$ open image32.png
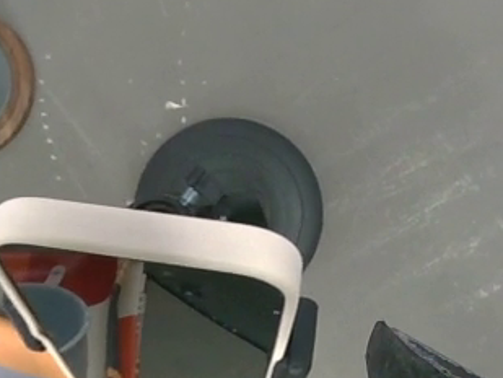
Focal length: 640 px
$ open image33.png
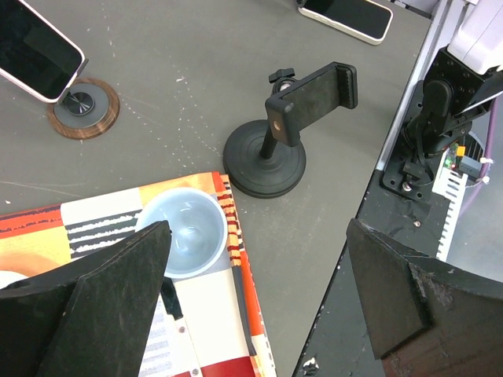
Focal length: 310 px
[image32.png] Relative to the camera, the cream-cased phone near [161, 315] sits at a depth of 18.0 cm.
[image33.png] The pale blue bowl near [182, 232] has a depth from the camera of 36.1 cm.
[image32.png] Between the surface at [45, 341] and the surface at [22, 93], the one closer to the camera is the surface at [45, 341].
